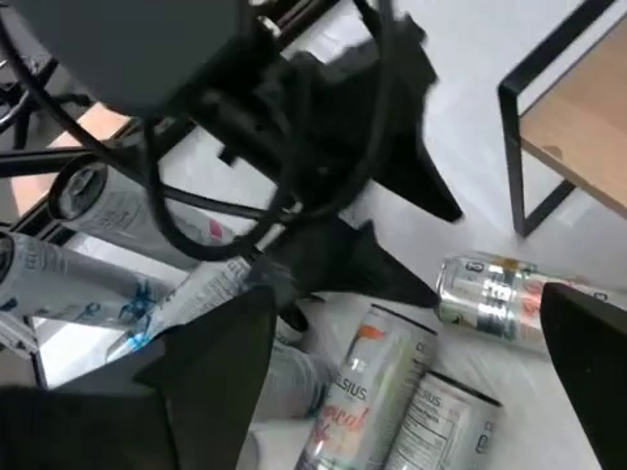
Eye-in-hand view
How should I move, left or right, to get my gripper in line with the neighbour can at pixel 299,374?
Answer: left
does the gripper need to shift right to line up with the silver beverage can at pixel 26,278
(Y/N)
Answer: N
